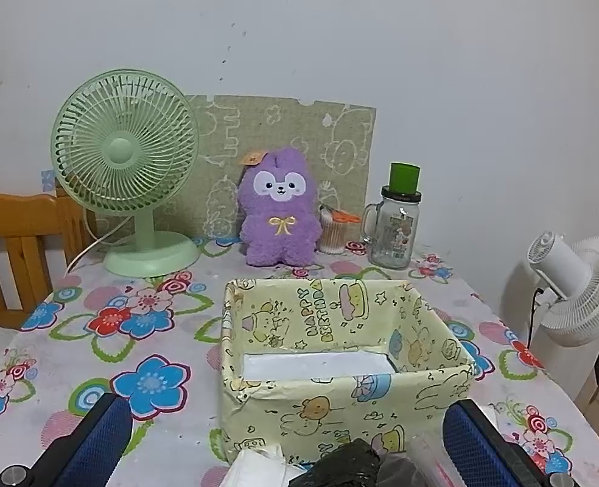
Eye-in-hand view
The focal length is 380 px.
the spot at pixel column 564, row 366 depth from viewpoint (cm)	108.0
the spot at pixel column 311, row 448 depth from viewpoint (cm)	25.9
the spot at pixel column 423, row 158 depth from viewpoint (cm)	75.7
